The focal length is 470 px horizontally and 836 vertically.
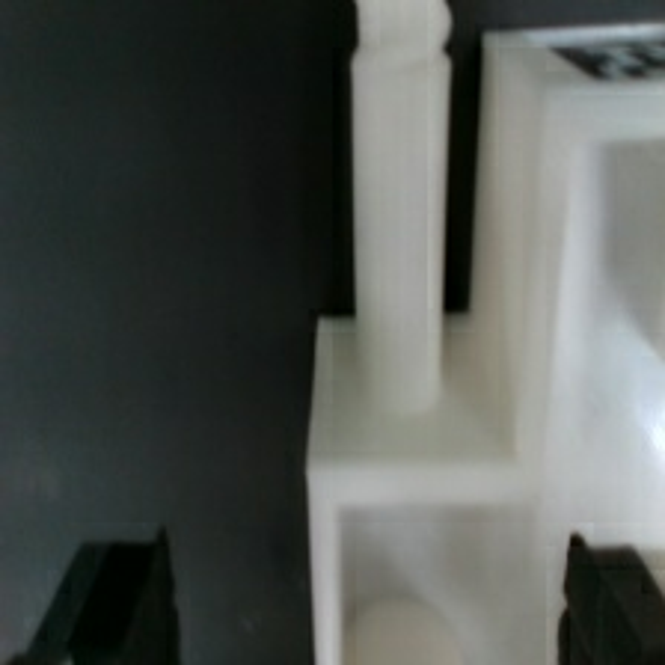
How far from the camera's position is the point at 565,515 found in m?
0.104

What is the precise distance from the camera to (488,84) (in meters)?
0.083

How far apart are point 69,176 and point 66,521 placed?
48 millimetres

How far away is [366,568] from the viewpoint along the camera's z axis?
4.25 inches

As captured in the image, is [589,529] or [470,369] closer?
[470,369]

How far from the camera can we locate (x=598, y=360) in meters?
0.095

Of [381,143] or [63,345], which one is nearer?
[381,143]

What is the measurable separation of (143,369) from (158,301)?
0.033 feet

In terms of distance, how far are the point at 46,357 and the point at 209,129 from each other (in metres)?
0.047

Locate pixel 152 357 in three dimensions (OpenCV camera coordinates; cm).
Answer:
(-3.9, 0.4, 10.0)

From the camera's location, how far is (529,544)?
0.106 meters

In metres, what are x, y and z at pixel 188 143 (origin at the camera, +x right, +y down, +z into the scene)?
(-0.028, -0.019, 0.088)

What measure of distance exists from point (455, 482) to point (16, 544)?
0.347 ft

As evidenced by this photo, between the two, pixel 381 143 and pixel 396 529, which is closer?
pixel 381 143

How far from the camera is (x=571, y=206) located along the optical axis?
0.286ft

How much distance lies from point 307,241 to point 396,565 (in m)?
0.048

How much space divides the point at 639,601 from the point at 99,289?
0.331ft

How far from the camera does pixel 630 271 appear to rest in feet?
0.297

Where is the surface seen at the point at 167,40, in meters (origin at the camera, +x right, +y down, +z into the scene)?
(-0.030, -0.029, 0.084)

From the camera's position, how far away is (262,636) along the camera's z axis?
0.118 meters

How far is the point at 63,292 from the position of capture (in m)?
0.096
